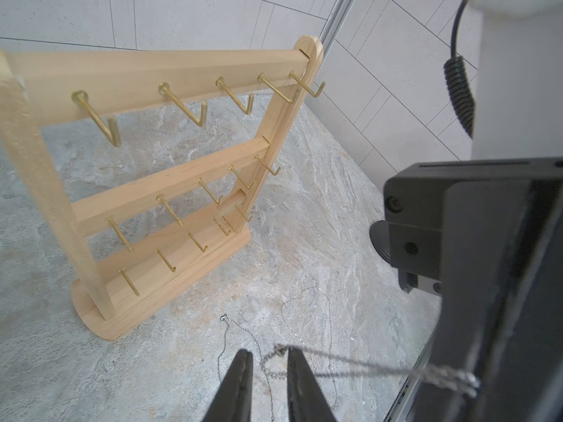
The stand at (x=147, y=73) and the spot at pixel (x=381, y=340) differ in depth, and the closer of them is the stand at (x=147, y=73).
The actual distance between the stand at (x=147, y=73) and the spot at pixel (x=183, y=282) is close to 0.261 m.
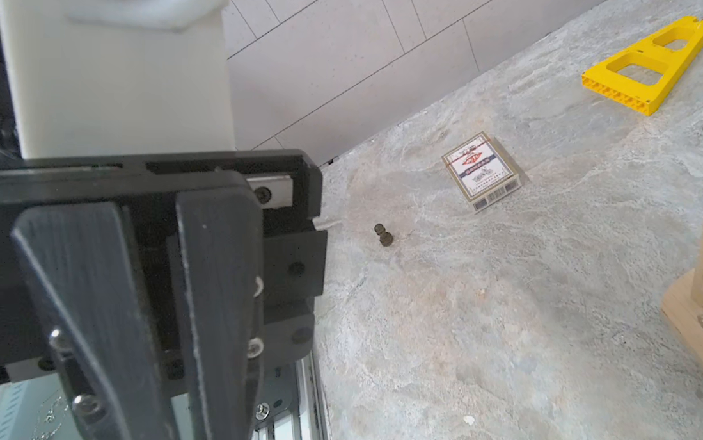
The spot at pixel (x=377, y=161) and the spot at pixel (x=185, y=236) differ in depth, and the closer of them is the spot at pixel (x=185, y=236).
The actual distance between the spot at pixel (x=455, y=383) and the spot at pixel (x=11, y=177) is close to 0.341 m.
